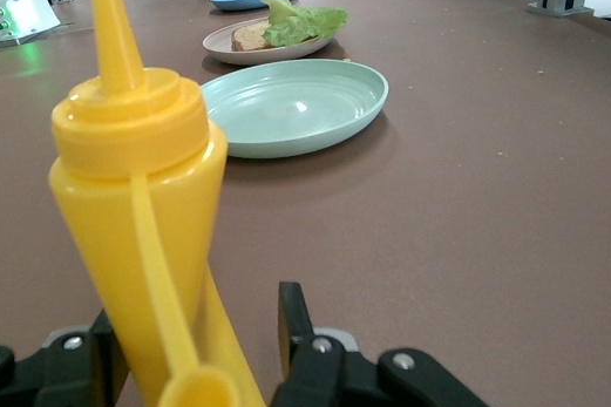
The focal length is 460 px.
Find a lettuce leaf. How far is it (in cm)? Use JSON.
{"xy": [294, 24], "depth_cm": 59.8}
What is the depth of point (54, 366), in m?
0.106
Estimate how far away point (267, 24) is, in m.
0.713
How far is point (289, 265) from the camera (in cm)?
25.9
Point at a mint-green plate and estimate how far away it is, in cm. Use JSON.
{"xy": [290, 108], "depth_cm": 44.6}
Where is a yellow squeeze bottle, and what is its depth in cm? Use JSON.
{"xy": [136, 174], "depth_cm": 9.9}
